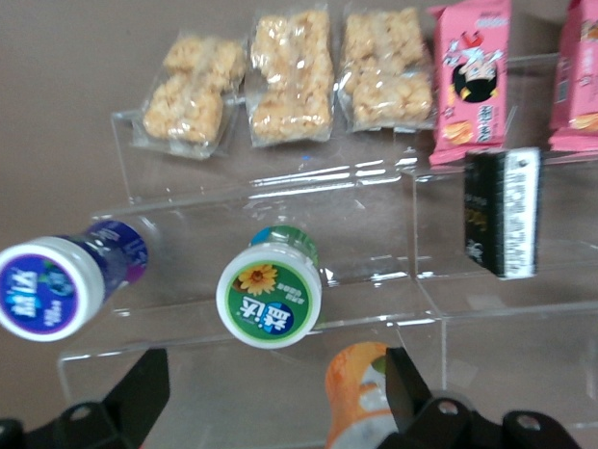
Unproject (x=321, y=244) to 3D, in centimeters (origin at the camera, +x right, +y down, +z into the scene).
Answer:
(2.1, 1.9, 35.4)

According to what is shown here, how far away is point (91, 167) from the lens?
357mm

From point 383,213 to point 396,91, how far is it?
11.2 cm

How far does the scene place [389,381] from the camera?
0.13 m

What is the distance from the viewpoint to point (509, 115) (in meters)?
0.33

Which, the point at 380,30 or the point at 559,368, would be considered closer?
the point at 380,30

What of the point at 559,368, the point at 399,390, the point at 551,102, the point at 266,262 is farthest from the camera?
the point at 559,368

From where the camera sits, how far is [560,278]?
0.35m

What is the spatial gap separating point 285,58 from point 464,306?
0.28 meters

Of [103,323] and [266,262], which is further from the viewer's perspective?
[103,323]

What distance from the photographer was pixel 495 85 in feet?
0.87

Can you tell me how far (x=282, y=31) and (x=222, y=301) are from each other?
22.8 centimetres

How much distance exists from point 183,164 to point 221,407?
0.22m

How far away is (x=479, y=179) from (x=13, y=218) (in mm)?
420

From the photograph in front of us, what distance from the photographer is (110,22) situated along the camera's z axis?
13.23 inches

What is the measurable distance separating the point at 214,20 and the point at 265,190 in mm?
158

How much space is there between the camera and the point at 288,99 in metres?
0.29

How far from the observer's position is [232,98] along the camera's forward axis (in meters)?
0.31

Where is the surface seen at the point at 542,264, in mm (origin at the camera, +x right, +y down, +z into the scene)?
(233, 38, 349)

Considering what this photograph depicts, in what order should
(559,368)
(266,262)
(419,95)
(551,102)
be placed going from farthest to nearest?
1. (559,368)
2. (551,102)
3. (419,95)
4. (266,262)

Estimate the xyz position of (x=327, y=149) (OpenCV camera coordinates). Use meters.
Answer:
(0.026, -0.068, 0.340)

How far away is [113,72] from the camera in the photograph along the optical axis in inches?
13.49

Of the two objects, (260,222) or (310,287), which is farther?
(260,222)
